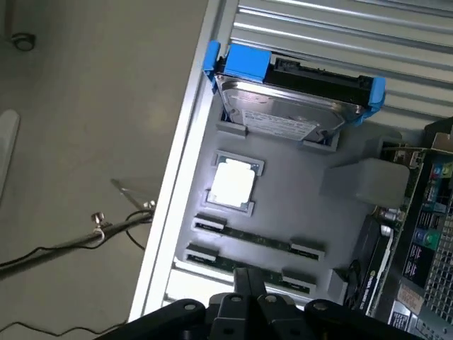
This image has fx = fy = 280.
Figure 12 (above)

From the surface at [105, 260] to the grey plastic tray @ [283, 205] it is 114.2 centimetres.
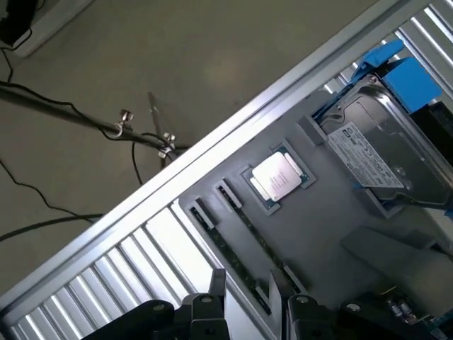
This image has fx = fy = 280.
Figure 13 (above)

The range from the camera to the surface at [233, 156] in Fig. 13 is 31.4 centimetres.
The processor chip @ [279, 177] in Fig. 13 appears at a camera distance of 29.1 centimetres.
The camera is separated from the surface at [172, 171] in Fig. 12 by 33.8 centimetres.
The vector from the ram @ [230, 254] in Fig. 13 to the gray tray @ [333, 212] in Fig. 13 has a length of 11.9 centimetres.
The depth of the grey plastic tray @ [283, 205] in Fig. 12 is 31.6 centimetres.
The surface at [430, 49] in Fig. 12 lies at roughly 31.1 centimetres from the camera.
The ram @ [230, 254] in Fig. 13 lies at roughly 30.2 centimetres from the camera.
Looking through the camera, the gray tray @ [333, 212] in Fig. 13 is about 29.8 centimetres away.
